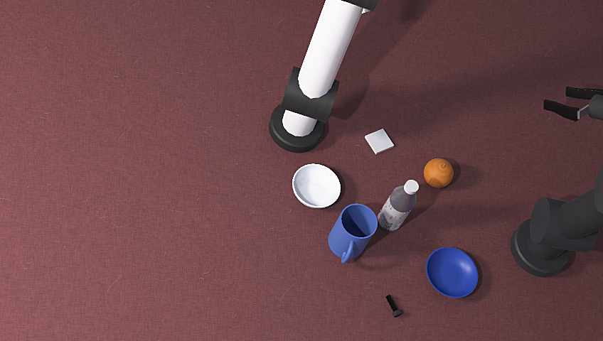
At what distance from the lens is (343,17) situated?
1.939 m

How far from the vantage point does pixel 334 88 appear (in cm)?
215.7

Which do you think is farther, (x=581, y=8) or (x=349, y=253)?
(x=581, y=8)

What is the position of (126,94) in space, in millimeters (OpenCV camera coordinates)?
(-416, -181, 2279)

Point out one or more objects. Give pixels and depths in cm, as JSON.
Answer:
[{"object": "tile", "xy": [379, 141], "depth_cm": 235.8}, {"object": "bolt", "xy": [393, 307], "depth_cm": 214.6}]

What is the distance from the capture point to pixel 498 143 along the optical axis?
2.445 metres

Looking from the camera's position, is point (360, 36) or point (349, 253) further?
point (360, 36)

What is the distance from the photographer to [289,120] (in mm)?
2251

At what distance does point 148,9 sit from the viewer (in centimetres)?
241.2

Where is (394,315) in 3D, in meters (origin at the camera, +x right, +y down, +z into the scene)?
(0.207, 0.322, 2.137)

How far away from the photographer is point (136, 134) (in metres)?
2.232

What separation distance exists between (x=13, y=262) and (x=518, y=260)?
45.16 inches

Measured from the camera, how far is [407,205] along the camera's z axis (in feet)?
7.004

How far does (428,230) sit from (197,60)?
0.701 m

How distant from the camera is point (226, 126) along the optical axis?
2.296 meters

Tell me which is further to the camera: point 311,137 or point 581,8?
point 581,8

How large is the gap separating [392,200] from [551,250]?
0.399m

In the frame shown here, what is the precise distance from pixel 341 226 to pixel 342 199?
0.561ft
